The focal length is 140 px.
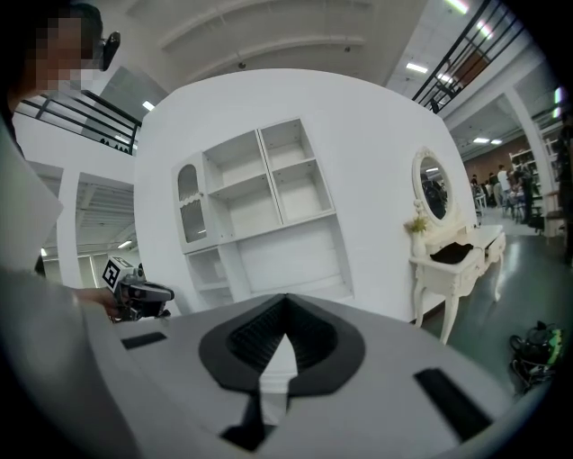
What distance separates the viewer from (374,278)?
2.947 feet

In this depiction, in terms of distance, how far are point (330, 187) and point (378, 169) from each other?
562 millimetres

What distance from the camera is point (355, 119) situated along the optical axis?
34.56 inches

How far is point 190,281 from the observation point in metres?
1.02

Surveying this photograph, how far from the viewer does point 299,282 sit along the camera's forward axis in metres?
0.95

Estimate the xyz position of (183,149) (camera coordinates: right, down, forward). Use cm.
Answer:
(-98.4, -76.5, 100.6)

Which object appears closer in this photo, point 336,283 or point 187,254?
point 187,254

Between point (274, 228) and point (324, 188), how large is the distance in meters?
0.34

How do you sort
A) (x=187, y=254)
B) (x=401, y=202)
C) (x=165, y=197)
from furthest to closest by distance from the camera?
(x=165, y=197) > (x=401, y=202) > (x=187, y=254)

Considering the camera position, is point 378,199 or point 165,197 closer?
point 378,199

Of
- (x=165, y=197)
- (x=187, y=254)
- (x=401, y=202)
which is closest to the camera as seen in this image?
(x=187, y=254)

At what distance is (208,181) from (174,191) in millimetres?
284

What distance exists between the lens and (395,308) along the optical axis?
88.1cm

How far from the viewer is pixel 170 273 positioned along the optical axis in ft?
3.43

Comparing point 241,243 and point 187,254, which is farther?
point 241,243

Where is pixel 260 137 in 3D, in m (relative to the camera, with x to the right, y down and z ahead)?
(-0.156, -0.553, 0.715)

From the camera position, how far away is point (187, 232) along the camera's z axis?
2.508 feet

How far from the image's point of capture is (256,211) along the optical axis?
974 mm

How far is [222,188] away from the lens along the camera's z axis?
748mm

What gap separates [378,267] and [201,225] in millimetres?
1257

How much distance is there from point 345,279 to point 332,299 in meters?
0.16

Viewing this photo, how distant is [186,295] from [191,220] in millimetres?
800

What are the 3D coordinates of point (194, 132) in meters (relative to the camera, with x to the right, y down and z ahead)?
(-0.884, -0.934, 0.992)
